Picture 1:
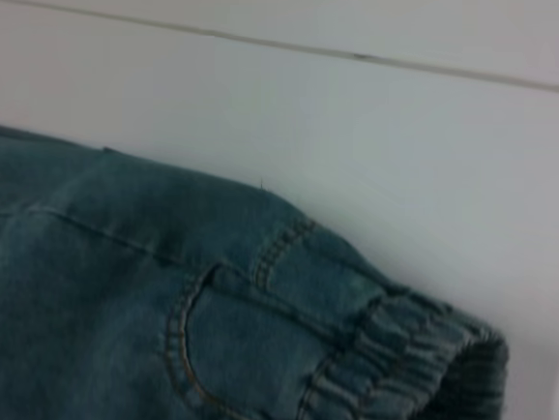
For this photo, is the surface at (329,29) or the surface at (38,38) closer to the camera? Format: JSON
{"estimate": "surface at (329,29)"}
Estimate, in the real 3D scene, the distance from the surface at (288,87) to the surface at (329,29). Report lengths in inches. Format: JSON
{"estimate_in": 2.0}
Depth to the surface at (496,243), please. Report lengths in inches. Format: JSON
{"estimate_in": 11.2}
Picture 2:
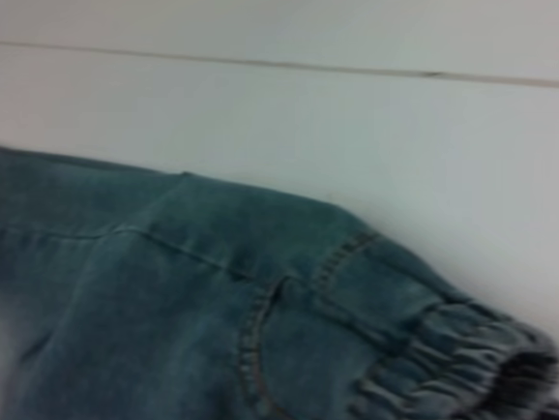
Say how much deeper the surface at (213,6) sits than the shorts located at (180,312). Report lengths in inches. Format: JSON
{"estimate_in": 7.0}
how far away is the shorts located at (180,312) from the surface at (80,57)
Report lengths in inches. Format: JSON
{"estimate_in": 12.7}
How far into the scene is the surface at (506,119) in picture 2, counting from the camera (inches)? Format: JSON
{"estimate_in": 13.0}
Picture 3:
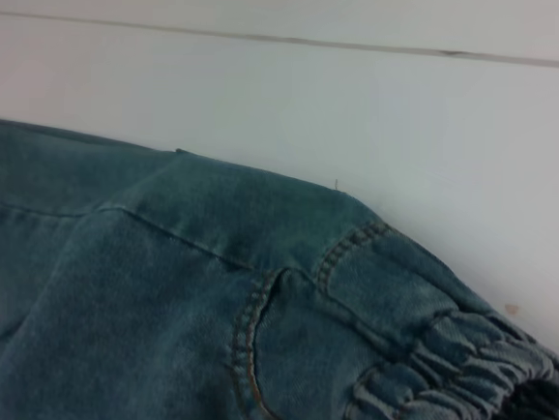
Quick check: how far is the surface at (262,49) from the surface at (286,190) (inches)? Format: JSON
{"estimate_in": 5.3}
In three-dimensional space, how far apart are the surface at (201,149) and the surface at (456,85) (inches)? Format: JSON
{"estimate_in": 6.1}
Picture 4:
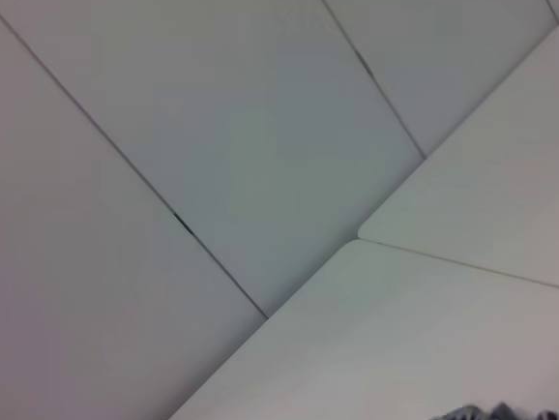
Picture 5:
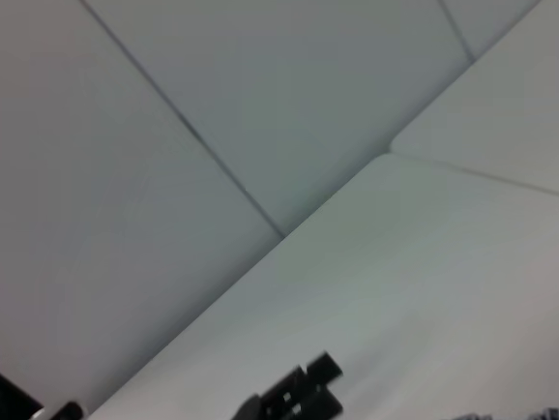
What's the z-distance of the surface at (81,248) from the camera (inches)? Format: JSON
{"estimate_in": 29.2}
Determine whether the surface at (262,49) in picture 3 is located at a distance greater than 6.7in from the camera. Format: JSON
{"estimate": true}
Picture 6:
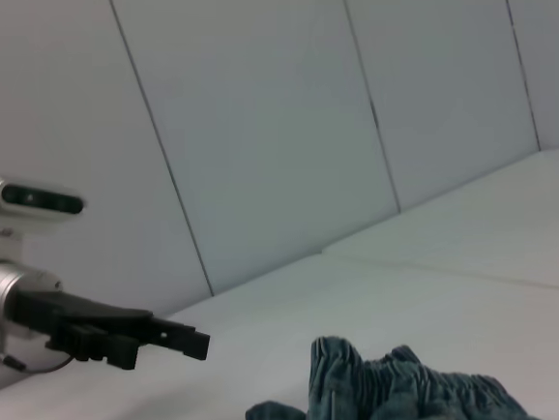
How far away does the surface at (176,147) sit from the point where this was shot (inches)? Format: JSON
{"estimate_in": 35.0}
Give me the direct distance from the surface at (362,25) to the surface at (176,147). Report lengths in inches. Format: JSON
{"estimate_in": 15.7}
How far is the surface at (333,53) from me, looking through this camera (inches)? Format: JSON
{"estimate_in": 39.3}
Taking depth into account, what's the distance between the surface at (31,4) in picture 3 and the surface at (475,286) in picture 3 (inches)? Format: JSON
{"estimate_in": 19.3}
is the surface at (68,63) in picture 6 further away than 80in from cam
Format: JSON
{"estimate": false}
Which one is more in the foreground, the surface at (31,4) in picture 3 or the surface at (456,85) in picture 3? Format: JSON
{"estimate": "surface at (456,85) in picture 3"}
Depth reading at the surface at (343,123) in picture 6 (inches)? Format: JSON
{"estimate_in": 40.1}
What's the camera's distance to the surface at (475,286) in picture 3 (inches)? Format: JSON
{"estimate_in": 10.2}
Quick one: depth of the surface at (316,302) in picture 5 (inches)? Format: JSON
{"estimate_in": 26.2}
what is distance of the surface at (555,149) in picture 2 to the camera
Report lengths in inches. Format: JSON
{"estimate_in": 12.1}
